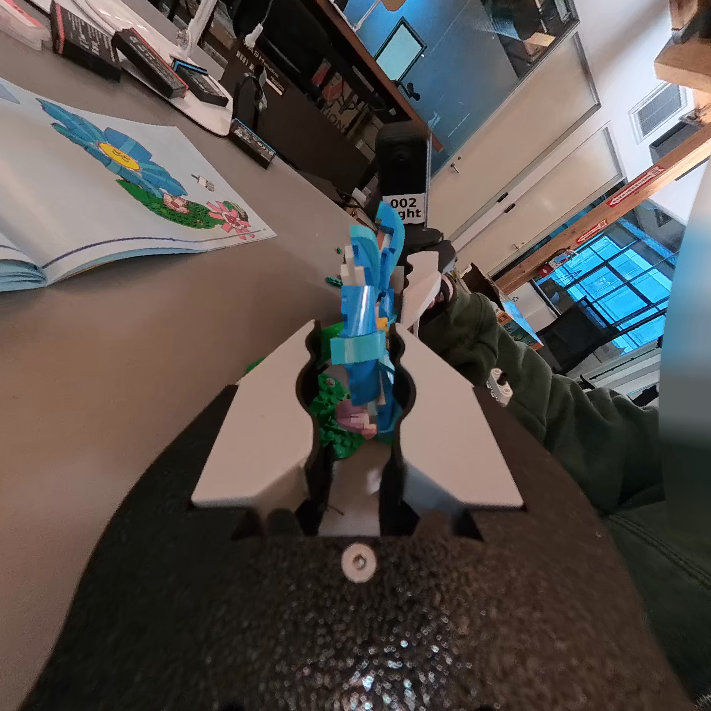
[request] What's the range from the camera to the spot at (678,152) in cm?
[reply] 278.7
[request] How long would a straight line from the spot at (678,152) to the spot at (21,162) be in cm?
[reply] 451.0
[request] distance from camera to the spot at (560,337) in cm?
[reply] 220.2
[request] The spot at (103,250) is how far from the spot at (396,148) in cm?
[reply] 21.6
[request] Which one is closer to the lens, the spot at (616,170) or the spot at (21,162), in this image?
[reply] spot at (21,162)
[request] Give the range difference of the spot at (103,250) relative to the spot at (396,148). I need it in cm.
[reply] -9.3
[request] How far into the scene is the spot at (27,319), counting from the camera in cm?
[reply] 12.3
